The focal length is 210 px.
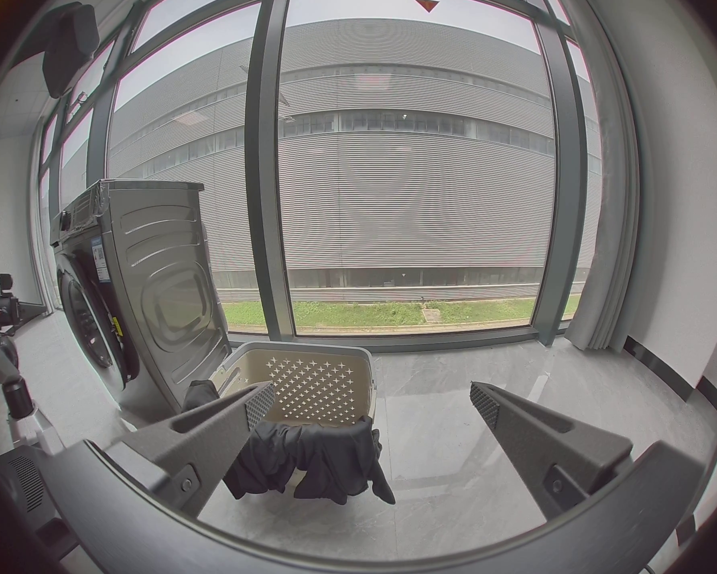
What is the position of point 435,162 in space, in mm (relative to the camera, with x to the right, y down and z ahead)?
(330, -536, 777)

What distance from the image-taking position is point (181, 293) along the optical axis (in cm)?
54.5

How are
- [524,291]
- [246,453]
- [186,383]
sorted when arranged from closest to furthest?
[246,453] < [186,383] < [524,291]

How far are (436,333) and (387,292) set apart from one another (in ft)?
1.23

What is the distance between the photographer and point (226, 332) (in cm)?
77.7

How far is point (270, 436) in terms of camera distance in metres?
0.31

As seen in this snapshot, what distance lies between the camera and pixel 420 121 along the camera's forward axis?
710 mm

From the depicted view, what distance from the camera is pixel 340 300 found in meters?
1.03

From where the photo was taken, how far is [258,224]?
75.3 centimetres

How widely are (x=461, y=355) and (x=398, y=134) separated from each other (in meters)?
1.08

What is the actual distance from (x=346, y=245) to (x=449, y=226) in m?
0.48

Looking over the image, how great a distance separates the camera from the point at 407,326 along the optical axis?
1.07 metres

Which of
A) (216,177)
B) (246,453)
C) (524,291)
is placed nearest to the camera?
(246,453)

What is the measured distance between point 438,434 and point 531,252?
1.00 metres

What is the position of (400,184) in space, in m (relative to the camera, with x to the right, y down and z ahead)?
(0.176, -0.437, 0.820)

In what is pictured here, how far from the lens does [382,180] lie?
2.678 feet

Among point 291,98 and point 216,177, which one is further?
point 216,177

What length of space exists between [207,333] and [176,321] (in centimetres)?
16.0

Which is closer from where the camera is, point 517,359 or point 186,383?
point 186,383

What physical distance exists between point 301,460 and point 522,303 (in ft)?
4.23

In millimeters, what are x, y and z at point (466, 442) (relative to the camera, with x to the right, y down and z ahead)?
(351, 517, 542)

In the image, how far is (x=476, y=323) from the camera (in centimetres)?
106.1

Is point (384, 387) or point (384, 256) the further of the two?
point (384, 256)
